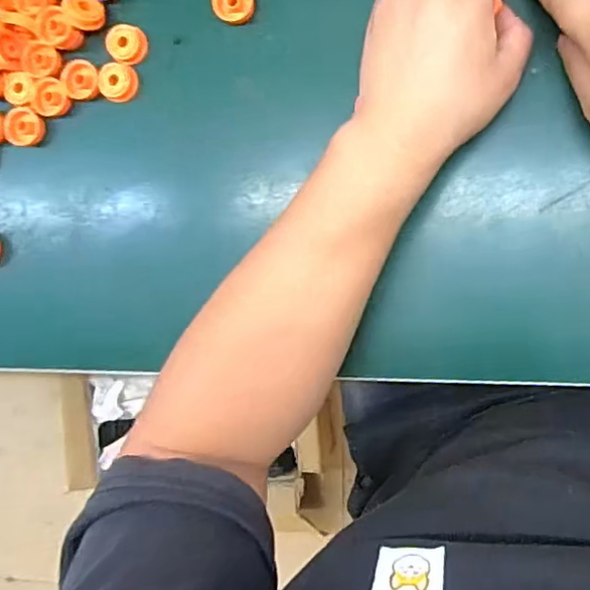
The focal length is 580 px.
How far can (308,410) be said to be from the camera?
1.161ft

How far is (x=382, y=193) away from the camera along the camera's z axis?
0.307m

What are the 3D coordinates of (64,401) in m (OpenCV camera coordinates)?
(-0.396, 0.186, 1.119)

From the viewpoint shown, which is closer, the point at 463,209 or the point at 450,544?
the point at 450,544

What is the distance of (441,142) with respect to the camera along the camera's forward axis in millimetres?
300

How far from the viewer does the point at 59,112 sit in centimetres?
43.0

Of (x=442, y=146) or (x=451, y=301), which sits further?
(x=451, y=301)

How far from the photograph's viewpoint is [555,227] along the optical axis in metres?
0.341

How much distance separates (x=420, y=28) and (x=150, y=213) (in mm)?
224

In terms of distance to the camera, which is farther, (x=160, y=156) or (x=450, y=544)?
(x=160, y=156)

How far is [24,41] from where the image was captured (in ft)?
1.405

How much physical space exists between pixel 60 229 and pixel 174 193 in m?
0.087

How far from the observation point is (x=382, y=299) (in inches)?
14.69

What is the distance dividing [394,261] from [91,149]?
0.228m

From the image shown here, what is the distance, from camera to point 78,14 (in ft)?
1.352

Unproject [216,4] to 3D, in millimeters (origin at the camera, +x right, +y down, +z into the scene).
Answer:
(-48, -191, 387)

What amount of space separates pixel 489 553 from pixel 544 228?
0.638ft

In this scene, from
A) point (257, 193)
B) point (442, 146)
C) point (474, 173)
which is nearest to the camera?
point (442, 146)

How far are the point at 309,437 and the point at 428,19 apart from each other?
0.829m

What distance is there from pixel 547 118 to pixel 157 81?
26.1cm

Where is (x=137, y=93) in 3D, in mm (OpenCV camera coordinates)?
(-104, -140, 416)

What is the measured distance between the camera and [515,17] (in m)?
0.318

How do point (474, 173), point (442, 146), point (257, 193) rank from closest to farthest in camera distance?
point (442, 146) → point (474, 173) → point (257, 193)
